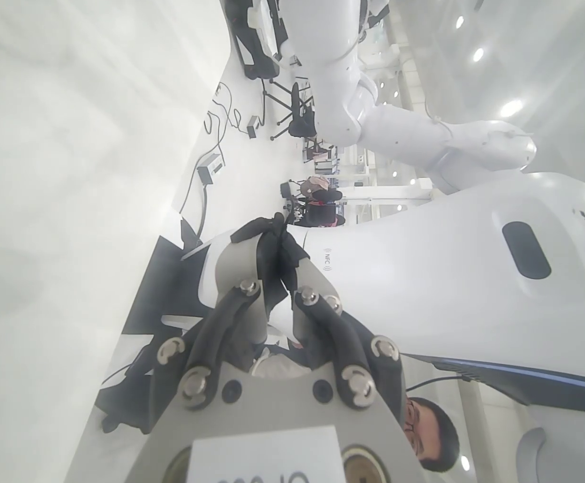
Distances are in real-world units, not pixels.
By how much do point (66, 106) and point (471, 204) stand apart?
0.49 m

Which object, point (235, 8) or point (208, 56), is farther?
point (235, 8)

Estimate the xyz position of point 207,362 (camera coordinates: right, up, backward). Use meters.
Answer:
(-0.026, -0.037, -0.064)

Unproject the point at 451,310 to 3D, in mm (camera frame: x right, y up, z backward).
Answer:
(192, -84, -267)

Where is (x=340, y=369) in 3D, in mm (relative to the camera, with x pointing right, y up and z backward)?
(14, -38, -64)

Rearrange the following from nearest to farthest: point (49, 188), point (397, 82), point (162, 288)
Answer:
point (49, 188), point (162, 288), point (397, 82)

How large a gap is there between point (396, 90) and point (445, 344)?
20.712 feet

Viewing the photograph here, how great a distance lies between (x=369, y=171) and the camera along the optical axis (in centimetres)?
484.0

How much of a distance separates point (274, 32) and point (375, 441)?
2.77 meters

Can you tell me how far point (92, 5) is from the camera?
22.1cm

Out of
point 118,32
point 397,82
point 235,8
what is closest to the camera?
point 118,32

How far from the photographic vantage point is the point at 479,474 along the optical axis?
2.88m

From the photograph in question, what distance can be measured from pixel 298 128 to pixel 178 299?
3127mm

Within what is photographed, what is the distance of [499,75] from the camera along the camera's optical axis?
12.668 ft

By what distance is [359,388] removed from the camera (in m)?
0.06

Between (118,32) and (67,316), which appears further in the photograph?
(118,32)

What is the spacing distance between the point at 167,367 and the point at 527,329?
0.33 metres

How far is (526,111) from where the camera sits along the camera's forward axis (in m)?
3.62

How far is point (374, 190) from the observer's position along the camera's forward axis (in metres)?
4.36

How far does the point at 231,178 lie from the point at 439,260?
1996 millimetres

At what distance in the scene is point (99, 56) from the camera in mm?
229

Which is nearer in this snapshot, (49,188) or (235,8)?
(49,188)

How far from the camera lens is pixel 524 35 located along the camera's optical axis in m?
3.44
